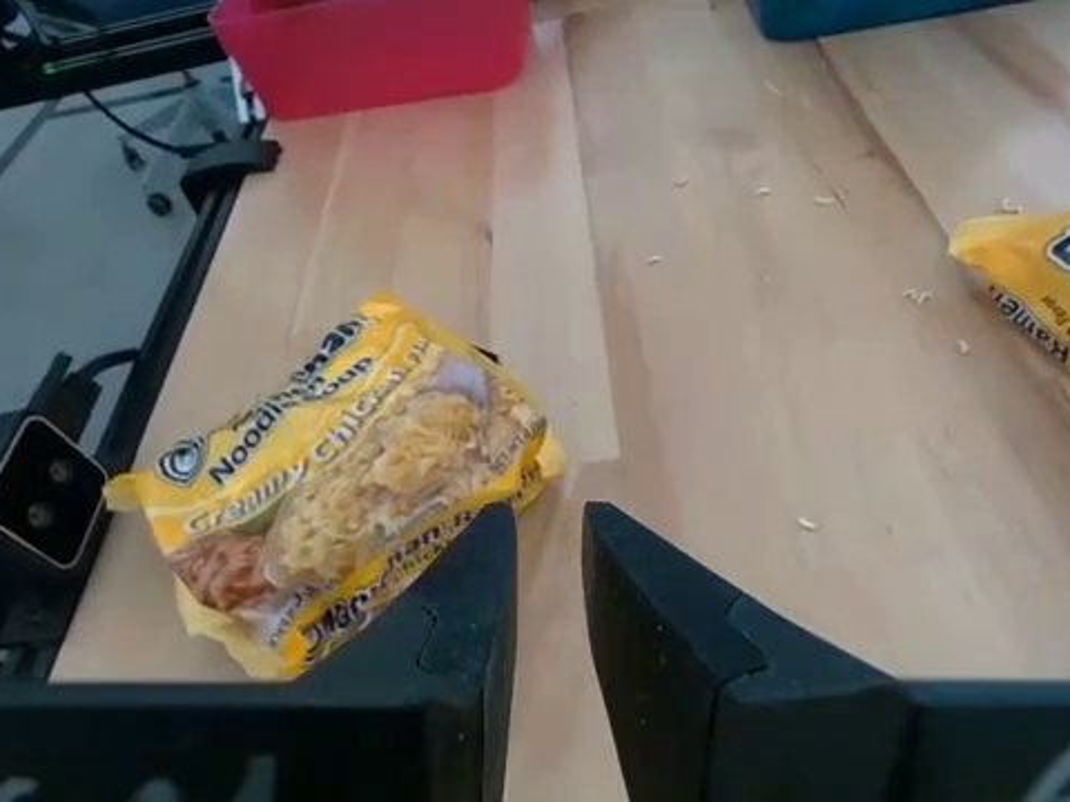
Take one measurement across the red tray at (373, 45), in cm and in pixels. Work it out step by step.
Real size ~ 17.7 cm
Edge pixels: (232, 60), (524, 60)
Size in the image = 524 - 232 = 292 px
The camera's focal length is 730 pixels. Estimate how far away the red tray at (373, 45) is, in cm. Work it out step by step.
Depth = focal length * real size / size in the image = 730 * 17.7 / 292 = 44.2 cm
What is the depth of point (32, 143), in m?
2.585
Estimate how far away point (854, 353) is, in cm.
25.9
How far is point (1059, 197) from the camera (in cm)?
28.7
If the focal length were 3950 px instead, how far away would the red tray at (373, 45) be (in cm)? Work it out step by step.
Depth = focal length * real size / size in the image = 3950 * 17.7 / 292 = 239.4 cm
